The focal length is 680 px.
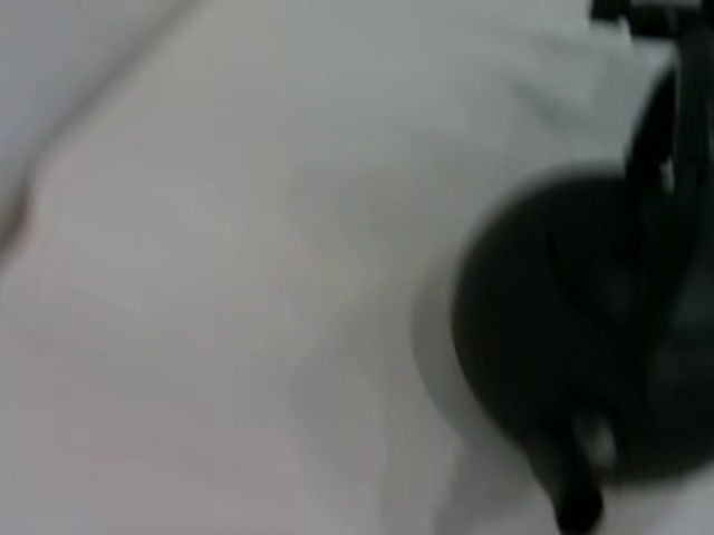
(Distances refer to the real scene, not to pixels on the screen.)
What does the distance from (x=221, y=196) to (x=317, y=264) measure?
7.3 cm

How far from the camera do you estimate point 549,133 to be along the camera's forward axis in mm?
381

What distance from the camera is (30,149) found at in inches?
14.96

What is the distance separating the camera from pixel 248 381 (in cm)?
30.6

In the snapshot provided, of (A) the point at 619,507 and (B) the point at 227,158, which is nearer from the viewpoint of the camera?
(A) the point at 619,507

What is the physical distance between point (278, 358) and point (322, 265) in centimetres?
5.5

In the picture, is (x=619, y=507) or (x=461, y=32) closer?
(x=619, y=507)

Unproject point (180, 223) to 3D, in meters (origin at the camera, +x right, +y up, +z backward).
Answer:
(-0.091, 0.025, -0.366)

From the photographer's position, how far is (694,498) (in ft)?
0.921

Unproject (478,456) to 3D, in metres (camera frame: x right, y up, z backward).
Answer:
(0.054, -0.079, -0.290)

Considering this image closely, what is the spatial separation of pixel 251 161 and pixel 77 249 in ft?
0.343

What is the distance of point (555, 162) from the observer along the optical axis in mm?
370

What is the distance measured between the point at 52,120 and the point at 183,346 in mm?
165

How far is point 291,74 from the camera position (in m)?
0.419

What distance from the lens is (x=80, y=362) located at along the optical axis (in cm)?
32.7

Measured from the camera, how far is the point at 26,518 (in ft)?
0.949

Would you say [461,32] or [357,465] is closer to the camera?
[357,465]

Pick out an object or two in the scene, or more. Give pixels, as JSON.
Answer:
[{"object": "teapot", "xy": [558, 333]}]
